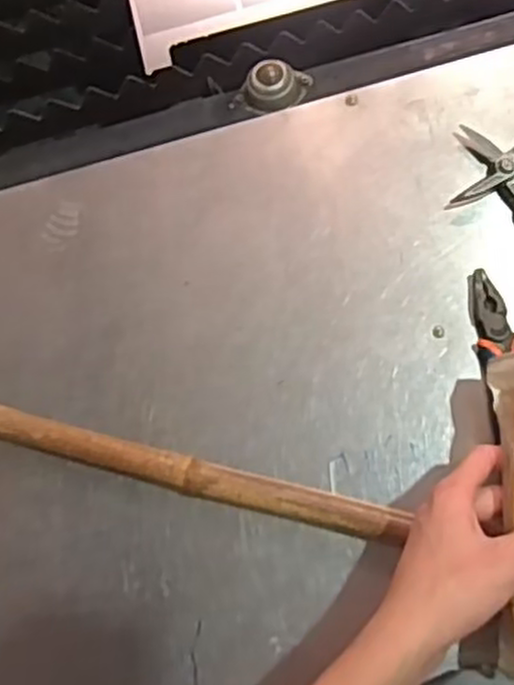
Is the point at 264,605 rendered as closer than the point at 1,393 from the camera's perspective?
Yes

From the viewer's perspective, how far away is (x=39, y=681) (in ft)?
2.056

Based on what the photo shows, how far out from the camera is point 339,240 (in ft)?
2.208

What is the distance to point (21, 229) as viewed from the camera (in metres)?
0.715

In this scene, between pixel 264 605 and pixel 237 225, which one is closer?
pixel 264 605

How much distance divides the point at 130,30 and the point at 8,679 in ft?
1.916

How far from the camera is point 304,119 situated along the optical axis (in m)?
0.705

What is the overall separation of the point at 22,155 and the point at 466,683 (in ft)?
2.009

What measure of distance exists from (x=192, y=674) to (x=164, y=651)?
0.085 feet

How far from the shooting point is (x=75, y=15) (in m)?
0.774

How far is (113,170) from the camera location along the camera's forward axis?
0.707 m

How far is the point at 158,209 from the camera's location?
0.697m

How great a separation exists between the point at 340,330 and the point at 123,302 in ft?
0.643

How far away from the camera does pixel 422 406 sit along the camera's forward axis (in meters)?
0.631

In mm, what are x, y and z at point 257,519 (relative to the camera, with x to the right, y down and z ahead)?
(4, 132, 629)

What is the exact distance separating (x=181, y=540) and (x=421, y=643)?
0.746 ft

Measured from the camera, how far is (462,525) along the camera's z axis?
0.499 metres

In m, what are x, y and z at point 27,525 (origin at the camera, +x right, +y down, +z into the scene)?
(-0.176, 0.134, 0.649)

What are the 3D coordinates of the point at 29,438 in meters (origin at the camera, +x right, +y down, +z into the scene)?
(-0.179, 0.069, 0.652)

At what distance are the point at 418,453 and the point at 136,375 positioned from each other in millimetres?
246

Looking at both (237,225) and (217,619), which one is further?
(237,225)
